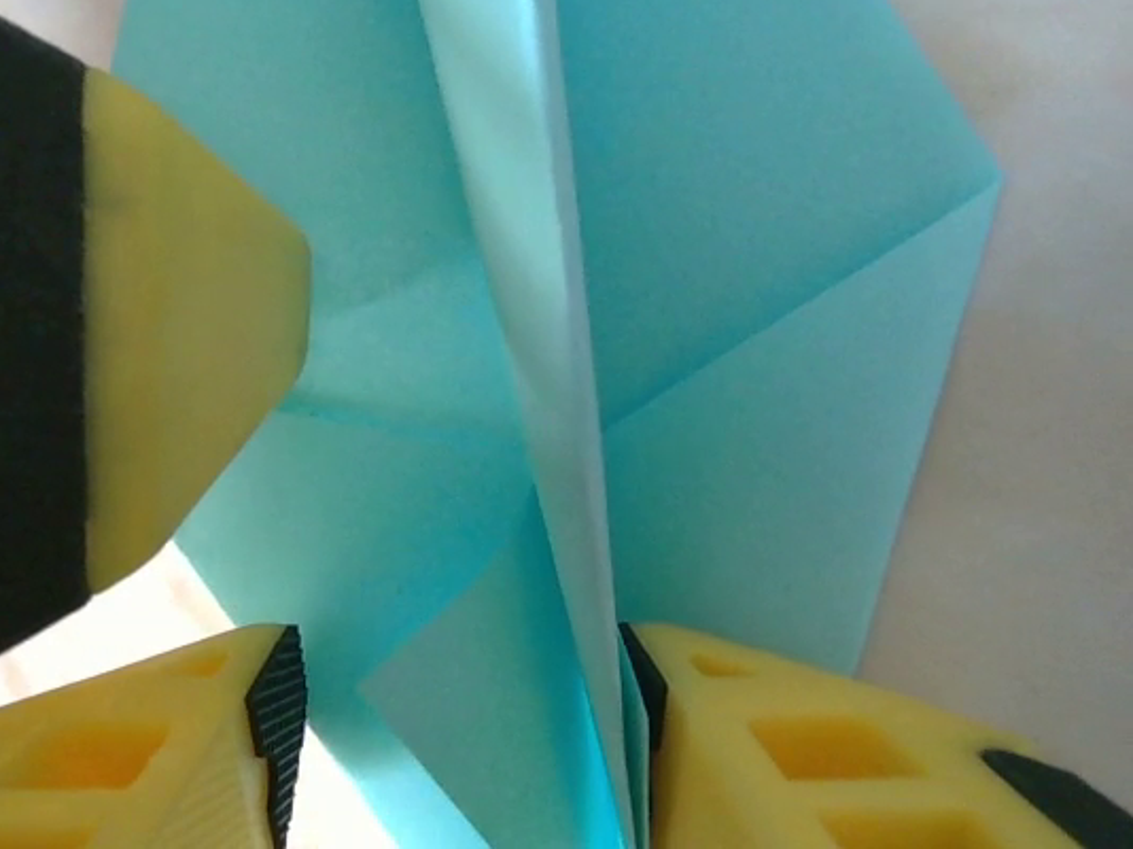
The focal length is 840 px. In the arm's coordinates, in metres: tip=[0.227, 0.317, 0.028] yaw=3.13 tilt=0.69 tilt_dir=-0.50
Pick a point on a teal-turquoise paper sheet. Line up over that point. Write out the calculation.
Teal-turquoise paper sheet: pixel (639, 192)
Spot straight below the gripper: (460, 664)
Error right in the picture ≈ 0.012 m
Error up in the picture ≈ 0.052 m
Picture right, in the arm's axes = (cos(yaw), sin(yaw)) = (cos(3.13), sin(3.13)) = (-1.000, 0.012)
Picture up, in the arm's axes = (-sin(yaw), cos(yaw)) = (-0.012, -1.000)
Move = error right · picture right + error up · picture up = 0.012 · (-1.000, 0.012) + 0.052 · (-0.012, -1.000) = (-0.013, -0.052) m
Target = tip + move = (0.227, 0.317) + (-0.013, -0.052) = (0.214, 0.265) m
Length of the move = √((-0.013)² + (-0.052)²) = 0.054 m
Lined up before the move (within 0.02 m)? 0.054 ≥ 0.02, so no
